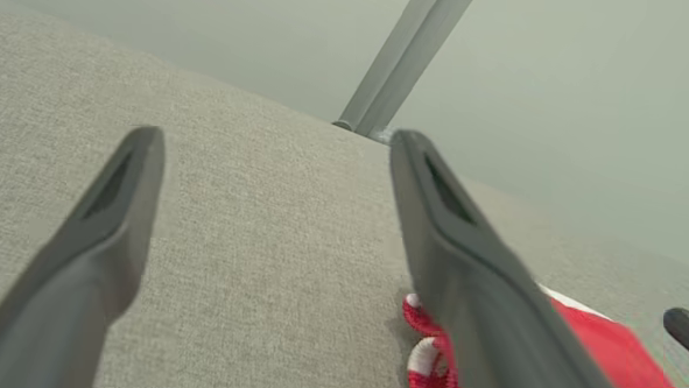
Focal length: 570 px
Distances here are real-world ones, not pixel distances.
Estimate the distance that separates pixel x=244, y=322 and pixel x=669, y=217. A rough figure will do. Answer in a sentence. Taking depth into account, pixel x=244, y=322 and pixel x=669, y=217 are 0.94 metres apart.
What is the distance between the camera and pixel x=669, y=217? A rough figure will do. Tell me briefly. Along the camera's viewing axis, pixel x=669, y=217 is 1.01 metres out.
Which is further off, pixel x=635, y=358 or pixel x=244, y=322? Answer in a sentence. Between pixel x=635, y=358 and pixel x=244, y=322, the one lying at greater depth is pixel x=635, y=358.
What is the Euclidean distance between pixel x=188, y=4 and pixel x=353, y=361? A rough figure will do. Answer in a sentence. Measured in 3D, the distance from pixel x=188, y=4 to pixel x=353, y=361 is 0.55 metres.
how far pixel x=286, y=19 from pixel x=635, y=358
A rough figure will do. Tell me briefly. Straight-line distance, pixel x=286, y=19 to pixel x=635, y=358: 0.54 metres.
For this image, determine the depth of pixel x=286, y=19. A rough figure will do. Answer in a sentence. From the viewpoint of this photo, pixel x=286, y=19 is 0.71 metres away.
